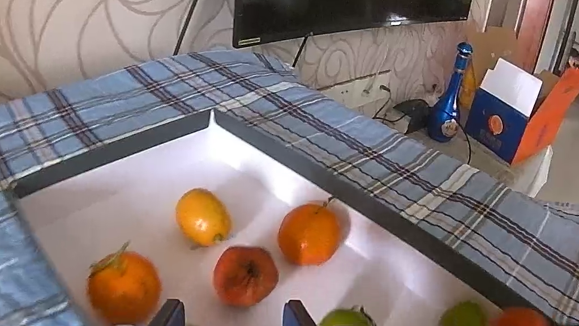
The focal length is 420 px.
(1) The yellow fruit at 202,217 is the target. Which way does the white tray at 82,217 have to move in the image to reach it, right or left?
(A) right
(B) left
Solution: A
(2) Would a 1 cm gap between the fingers be too small for the yellow fruit at 202,217?
(A) Yes
(B) No
Solution: A
